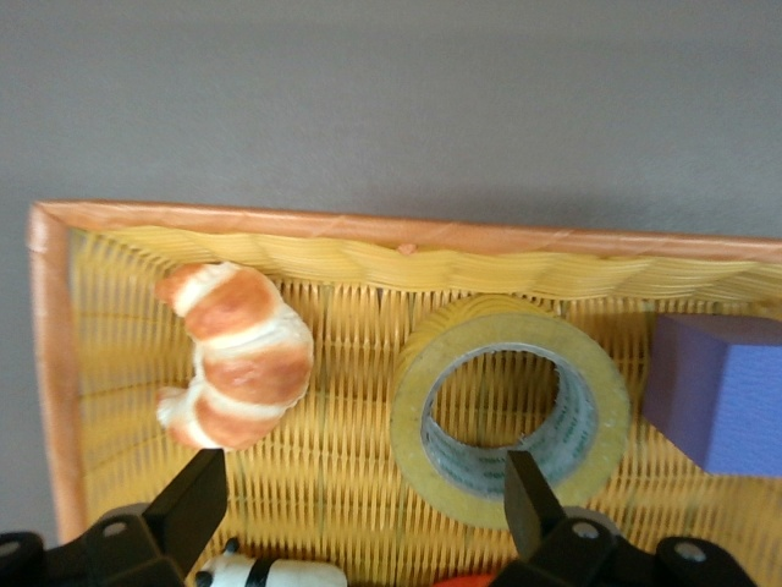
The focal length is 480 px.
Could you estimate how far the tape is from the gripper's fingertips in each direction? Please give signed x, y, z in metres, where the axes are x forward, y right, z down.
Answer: (0.068, 0.100, 0.011)
